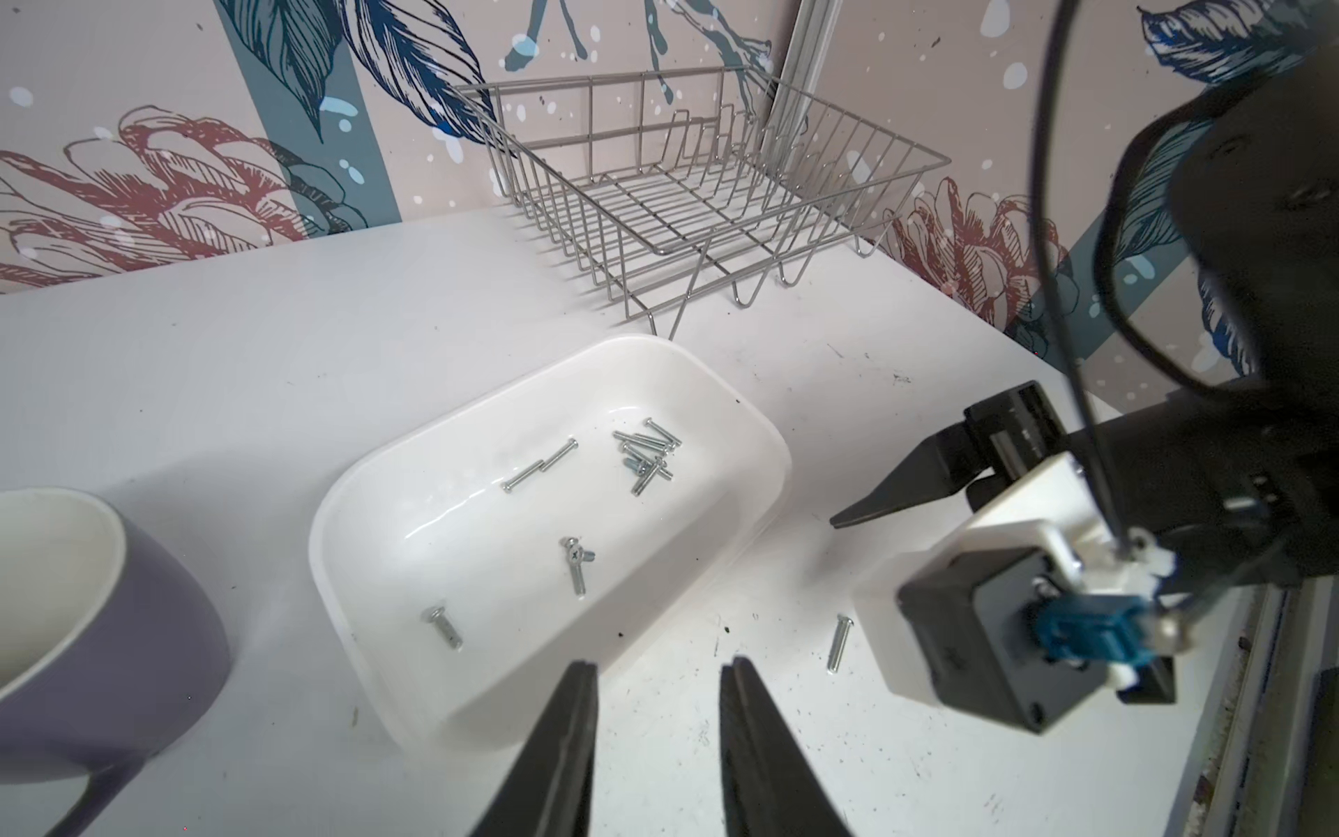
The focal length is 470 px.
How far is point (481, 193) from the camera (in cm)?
54.9
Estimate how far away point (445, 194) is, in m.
0.526
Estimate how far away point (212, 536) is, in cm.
27.5
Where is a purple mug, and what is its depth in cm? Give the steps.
Position in the image: (114, 646)
Edge pixels: (115, 510), (115, 796)
Size in pixels = 796 - 510 = 286 px
Actual size ≈ 10.7 cm
Depth = focal length × actual size / size in pixels = 470 × 10.7 / 286 = 17.6 cm
